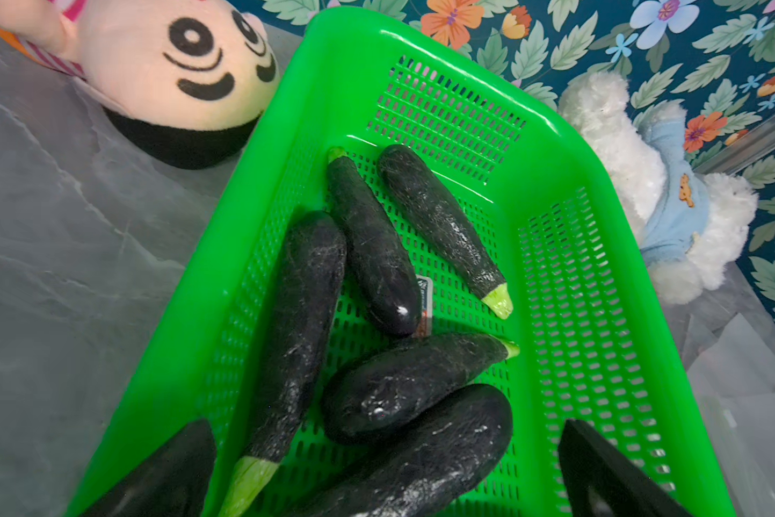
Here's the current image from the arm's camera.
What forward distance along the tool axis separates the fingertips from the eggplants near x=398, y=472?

4.2 cm or so.

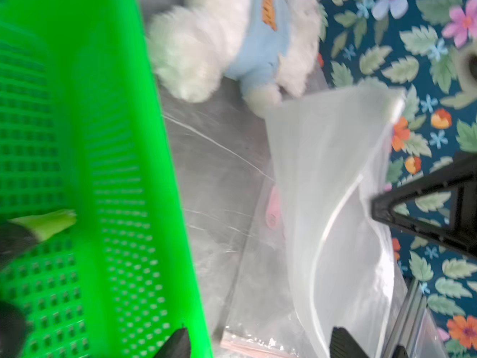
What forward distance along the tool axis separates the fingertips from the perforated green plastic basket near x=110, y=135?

11.1 cm or so.

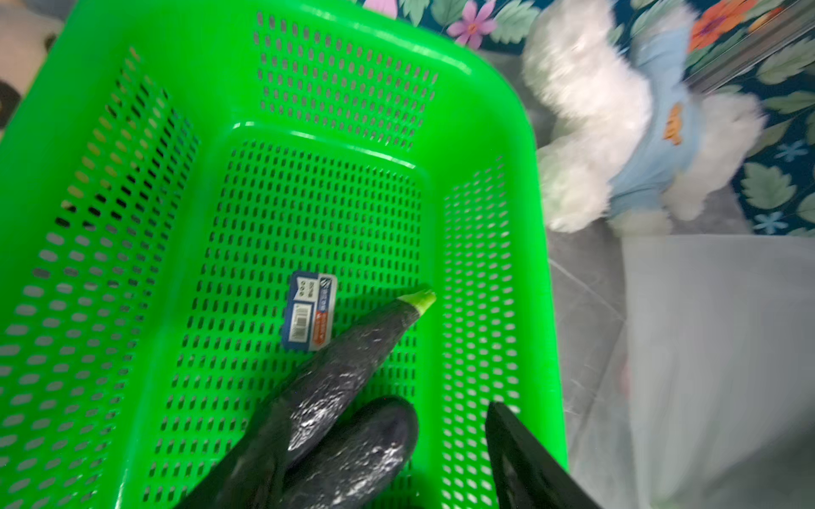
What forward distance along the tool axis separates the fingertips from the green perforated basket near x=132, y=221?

9.4 cm or so.

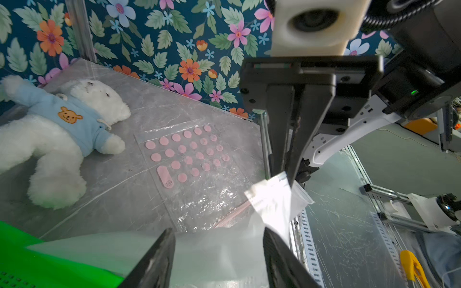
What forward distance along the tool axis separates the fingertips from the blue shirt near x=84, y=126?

26.6 cm or so.

